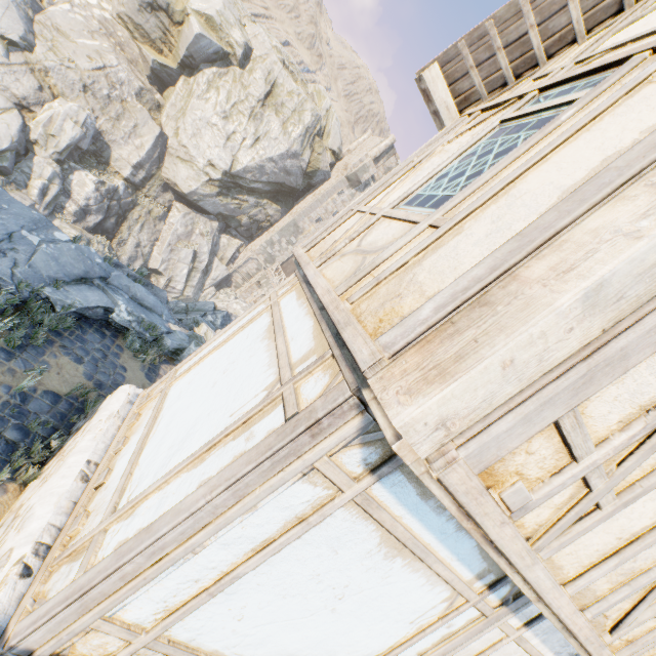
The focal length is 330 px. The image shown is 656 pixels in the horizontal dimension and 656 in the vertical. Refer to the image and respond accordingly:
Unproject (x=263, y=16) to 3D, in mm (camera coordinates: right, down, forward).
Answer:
(-11462, -55661, 58688)

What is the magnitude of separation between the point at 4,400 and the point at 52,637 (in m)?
3.30

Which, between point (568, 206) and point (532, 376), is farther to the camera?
point (568, 206)

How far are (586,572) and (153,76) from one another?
35935mm

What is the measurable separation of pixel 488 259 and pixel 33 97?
29.9 m

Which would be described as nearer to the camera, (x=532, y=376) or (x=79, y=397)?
(x=532, y=376)

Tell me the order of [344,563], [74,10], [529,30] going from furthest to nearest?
[74,10] → [529,30] → [344,563]

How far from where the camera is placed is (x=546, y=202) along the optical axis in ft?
5.71

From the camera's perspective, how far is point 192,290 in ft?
99.0

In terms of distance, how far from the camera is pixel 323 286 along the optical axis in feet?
9.00

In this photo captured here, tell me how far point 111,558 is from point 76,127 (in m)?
27.7

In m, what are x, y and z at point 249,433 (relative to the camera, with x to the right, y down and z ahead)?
(-0.54, 0.72, 2.24)

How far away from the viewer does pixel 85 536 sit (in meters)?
2.51

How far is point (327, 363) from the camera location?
2.29 m

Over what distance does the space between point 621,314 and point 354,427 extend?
1.32m

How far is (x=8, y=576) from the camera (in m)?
2.41

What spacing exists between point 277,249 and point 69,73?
19.2 meters

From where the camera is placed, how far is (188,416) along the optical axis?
123 inches

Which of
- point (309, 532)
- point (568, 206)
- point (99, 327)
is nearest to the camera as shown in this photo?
point (568, 206)

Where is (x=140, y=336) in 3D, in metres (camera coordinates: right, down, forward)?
(-4.15, 0.19, 7.28)

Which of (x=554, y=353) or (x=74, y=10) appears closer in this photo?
(x=554, y=353)

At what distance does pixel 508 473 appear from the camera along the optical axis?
1444 millimetres

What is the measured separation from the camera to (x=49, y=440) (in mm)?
4242
